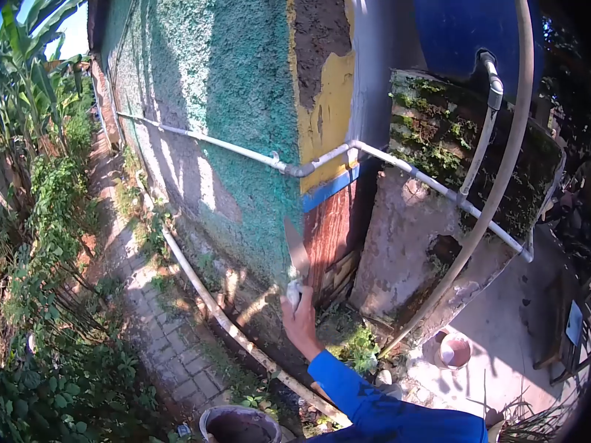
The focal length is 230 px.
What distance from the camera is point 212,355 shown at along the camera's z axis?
1296 mm

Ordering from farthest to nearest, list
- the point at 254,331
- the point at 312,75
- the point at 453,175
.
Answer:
the point at 254,331, the point at 453,175, the point at 312,75

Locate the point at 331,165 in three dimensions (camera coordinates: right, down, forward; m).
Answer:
(0.119, -0.181, 0.723)

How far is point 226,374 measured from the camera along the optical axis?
1.19 metres

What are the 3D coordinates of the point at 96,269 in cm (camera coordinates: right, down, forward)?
(-225.3, 55.4, 181.0)

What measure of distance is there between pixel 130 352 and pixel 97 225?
2.15 metres

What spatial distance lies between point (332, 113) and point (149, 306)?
1.98 meters

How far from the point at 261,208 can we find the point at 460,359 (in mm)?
1431

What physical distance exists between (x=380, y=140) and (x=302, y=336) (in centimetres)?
86.1

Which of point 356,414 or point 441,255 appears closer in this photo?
point 356,414

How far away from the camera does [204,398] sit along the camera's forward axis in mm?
1037

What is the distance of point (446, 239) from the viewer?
66.9 centimetres

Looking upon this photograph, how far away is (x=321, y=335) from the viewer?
1099 mm

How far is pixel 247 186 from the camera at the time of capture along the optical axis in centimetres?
87.1

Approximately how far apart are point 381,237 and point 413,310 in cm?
43.3

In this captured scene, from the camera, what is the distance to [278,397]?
1.13m

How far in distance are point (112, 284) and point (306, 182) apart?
2213 millimetres

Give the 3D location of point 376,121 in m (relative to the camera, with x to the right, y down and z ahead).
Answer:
(0.347, -0.419, 0.851)

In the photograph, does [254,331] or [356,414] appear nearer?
[356,414]

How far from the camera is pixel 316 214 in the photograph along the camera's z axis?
0.78 metres

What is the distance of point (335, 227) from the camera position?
967mm

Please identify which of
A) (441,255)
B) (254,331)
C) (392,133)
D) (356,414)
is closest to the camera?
(356,414)

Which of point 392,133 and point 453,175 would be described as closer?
point 453,175
